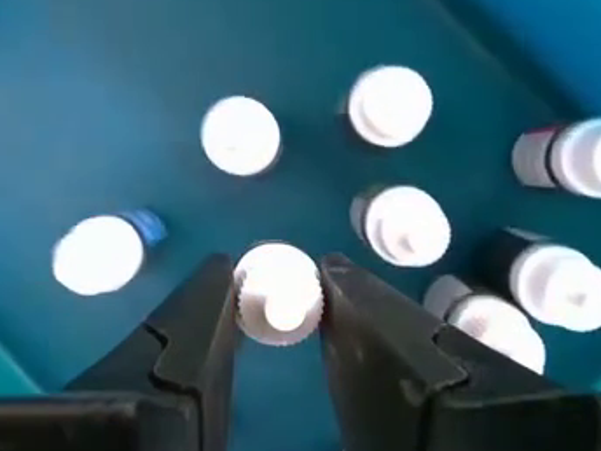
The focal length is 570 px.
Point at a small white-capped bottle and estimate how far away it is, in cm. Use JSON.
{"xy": [598, 158], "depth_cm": 11.7}
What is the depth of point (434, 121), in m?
0.160
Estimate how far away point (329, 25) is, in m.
0.164
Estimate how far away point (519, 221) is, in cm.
15.8
